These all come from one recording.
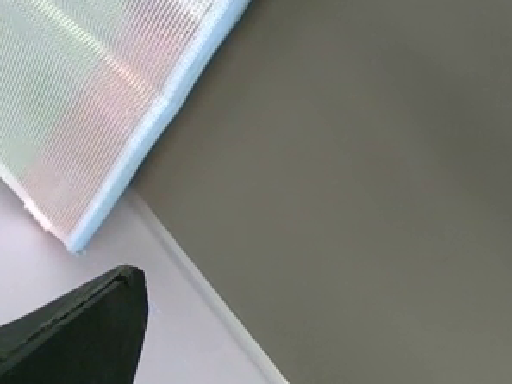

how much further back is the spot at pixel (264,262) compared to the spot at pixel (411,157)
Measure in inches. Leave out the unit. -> 3.5
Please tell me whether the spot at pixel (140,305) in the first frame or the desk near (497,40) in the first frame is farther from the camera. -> desk near (497,40) in the first frame
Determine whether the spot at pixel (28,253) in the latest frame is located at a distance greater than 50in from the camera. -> no
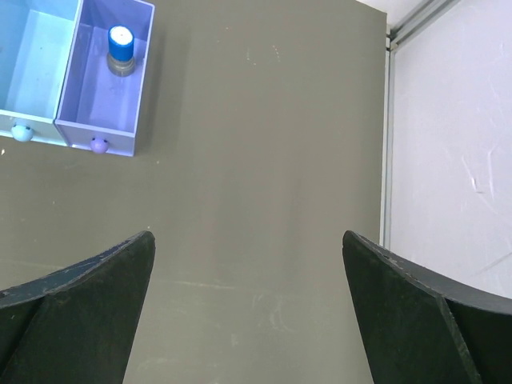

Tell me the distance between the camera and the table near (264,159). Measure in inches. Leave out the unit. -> 17.9
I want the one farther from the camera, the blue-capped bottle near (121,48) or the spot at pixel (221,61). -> spot at pixel (221,61)
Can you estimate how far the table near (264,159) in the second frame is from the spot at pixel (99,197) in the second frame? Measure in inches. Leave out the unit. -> 8.8
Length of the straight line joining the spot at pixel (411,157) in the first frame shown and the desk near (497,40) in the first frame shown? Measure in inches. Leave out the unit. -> 3.1
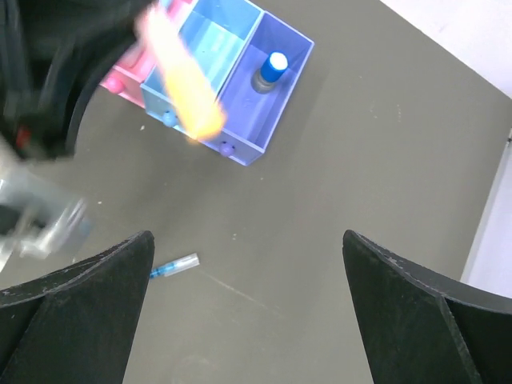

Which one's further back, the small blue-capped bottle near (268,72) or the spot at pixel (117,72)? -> small blue-capped bottle near (268,72)
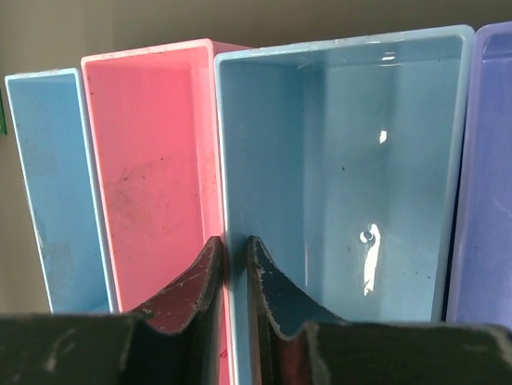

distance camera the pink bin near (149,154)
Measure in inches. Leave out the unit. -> 7.3
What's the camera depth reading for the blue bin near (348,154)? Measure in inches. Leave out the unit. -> 6.7
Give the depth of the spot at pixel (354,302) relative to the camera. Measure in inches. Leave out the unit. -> 7.4
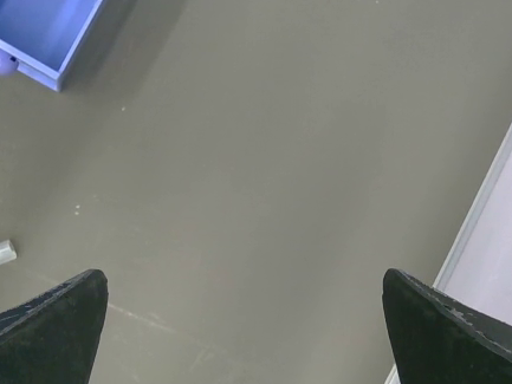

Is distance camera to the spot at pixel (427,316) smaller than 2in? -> no
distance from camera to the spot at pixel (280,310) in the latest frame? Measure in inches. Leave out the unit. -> 16.7
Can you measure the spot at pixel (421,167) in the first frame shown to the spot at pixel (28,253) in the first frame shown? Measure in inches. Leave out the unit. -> 12.1
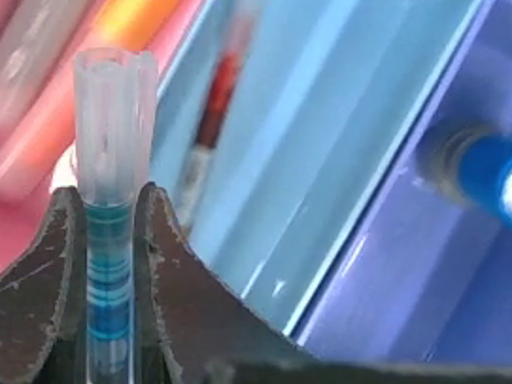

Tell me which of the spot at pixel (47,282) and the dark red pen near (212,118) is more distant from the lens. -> dark red pen near (212,118)
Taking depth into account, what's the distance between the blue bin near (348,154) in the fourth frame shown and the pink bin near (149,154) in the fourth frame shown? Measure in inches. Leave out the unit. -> 3.9
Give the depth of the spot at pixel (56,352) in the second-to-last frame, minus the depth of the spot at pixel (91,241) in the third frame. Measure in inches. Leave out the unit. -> -10.2
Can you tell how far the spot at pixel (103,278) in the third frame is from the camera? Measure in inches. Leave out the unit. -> 3.8
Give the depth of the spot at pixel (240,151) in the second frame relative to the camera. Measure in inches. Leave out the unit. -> 17.5
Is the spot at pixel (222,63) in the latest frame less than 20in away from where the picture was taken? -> yes
